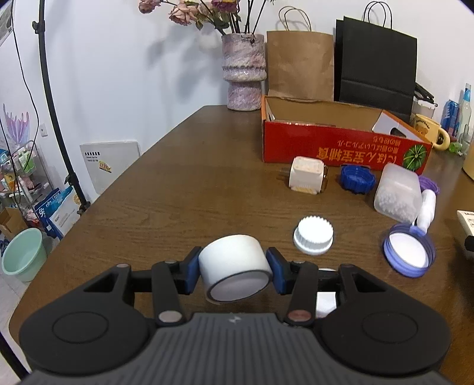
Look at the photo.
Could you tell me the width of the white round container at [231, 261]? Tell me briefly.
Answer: Looks like 3.8cm.
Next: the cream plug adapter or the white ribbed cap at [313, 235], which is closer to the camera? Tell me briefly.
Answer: The white ribbed cap is closer.
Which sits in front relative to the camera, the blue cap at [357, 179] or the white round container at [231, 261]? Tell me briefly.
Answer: the white round container
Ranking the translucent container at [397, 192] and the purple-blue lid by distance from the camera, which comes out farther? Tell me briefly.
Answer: the translucent container
